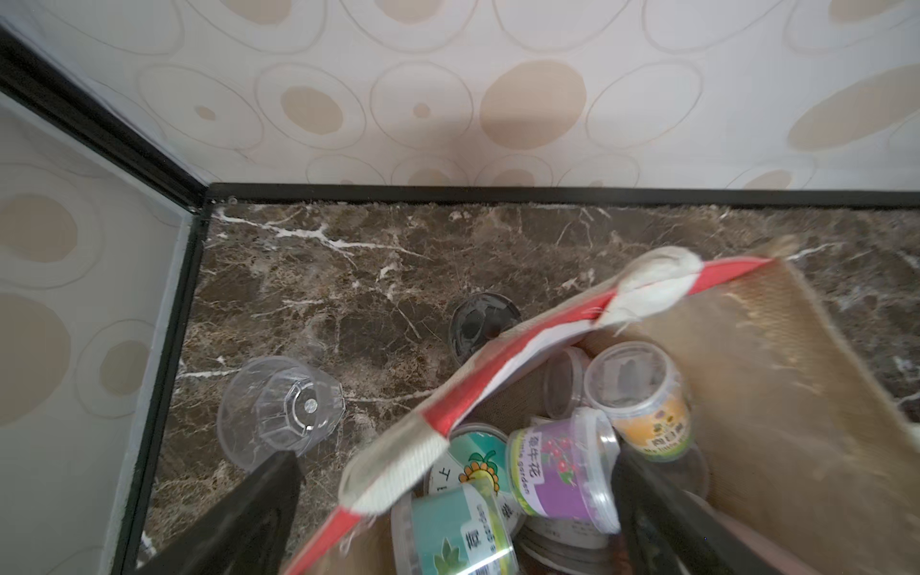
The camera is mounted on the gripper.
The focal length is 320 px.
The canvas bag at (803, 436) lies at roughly 161 mm from the camera.
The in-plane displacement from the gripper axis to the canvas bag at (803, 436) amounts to 174 mm to the right and 47 mm down.
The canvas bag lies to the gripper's right.
